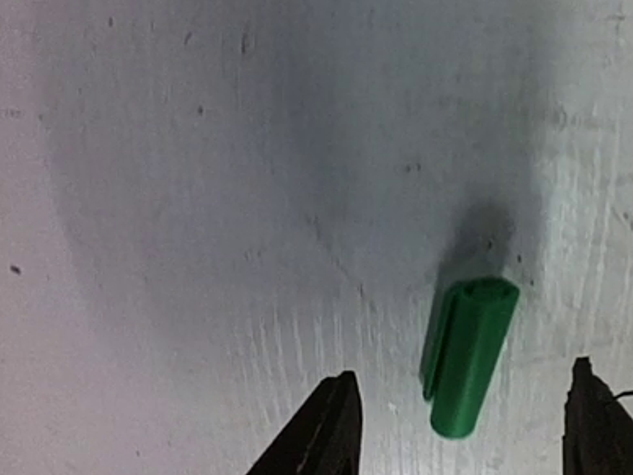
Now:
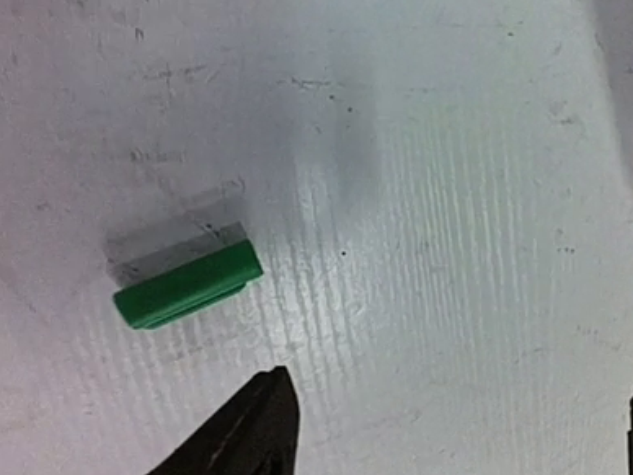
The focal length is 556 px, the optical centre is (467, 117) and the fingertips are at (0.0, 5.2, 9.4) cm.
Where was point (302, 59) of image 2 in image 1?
out of view
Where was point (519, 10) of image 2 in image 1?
out of view
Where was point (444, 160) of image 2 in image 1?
out of view
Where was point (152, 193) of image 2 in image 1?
[568, 167]
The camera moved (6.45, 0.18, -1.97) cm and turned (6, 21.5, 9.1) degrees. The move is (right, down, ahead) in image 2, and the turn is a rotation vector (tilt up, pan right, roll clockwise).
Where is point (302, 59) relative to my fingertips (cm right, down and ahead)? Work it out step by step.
Same point in image 1: out of view, so can't triangulate
Depth by eye ≈ 14.9 cm
Right of the camera ≈ -4.6 cm
Down from the camera ≈ -1.6 cm
From the fingertips = (right, down, depth) - fingertips = (-4.6, -1.6, 14.9) - (0.0, 5.2, 9.4) = (-4.6, -6.8, 5.5) cm
If I closed now, would that point be between the fingertips? no
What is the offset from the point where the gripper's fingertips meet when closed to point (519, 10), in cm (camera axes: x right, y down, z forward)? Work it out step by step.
Same point in image 1: out of view, so can't triangulate
Depth by eye ≈ 18.3 cm
Right of the camera = (x - centre x) · depth / focal length = (519 - 467) · 18.3 / 556 = 1.7 cm
Down from the camera = (y - centre y) · depth / focal length = (10 - 117) · 18.3 / 556 = -3.5 cm
From the fingertips = (right, down, depth) - fingertips = (1.7, -3.5, 18.3) - (0.0, 5.2, 9.4) = (1.7, -8.7, 8.9) cm
If I closed now, would that point be between the fingertips? no
